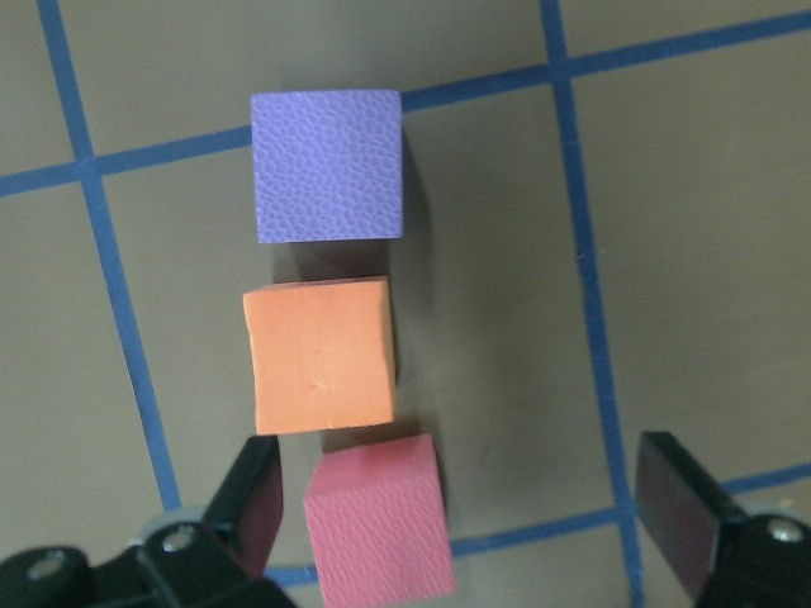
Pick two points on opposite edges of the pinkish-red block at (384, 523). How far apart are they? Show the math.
Real span: about 6.0 cm
Edges: (310, 537), (443, 513)
Span in the image = sqrt((443 - 310)^2 + (537 - 513)^2) = 135 px
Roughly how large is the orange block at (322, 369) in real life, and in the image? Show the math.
Real span: about 6.2 cm
Edges: (314, 282), (328, 428)
Span in the image = sqrt((328 - 314)^2 + (428 - 282)^2) = 147 px
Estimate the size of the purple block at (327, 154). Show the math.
Real span: about 5.9 cm
Edges: (325, 92), (331, 240)
Span in the image = sqrt((331 - 325)^2 + (240 - 92)^2) = 148 px
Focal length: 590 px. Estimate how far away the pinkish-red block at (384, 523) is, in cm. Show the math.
Distance from the camera = focal length * real span / span in the image = 590 * 6.0 / 135 = 26.2 cm
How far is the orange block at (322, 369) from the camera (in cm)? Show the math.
Distance from the camera = focal length * real span / span in the image = 590 * 6.2 / 147 = 24.9 cm
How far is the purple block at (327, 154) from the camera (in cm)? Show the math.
Distance from the camera = focal length * real span / span in the image = 590 * 5.9 / 148 = 23.5 cm
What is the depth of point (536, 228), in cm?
30.5
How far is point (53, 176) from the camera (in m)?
0.295
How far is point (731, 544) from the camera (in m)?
0.104
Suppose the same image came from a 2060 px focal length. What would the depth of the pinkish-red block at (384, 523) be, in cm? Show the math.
Distance from the camera = focal length * real span / span in the image = 2060 * 6.0 / 135 = 91.6 cm
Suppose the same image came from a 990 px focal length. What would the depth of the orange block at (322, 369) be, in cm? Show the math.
Distance from the camera = focal length * real span / span in the image = 990 * 6.2 / 147 = 41.8 cm
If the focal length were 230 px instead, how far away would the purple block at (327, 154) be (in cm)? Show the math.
Distance from the camera = focal length * real span / span in the image = 230 * 5.9 / 148 = 9.2 cm
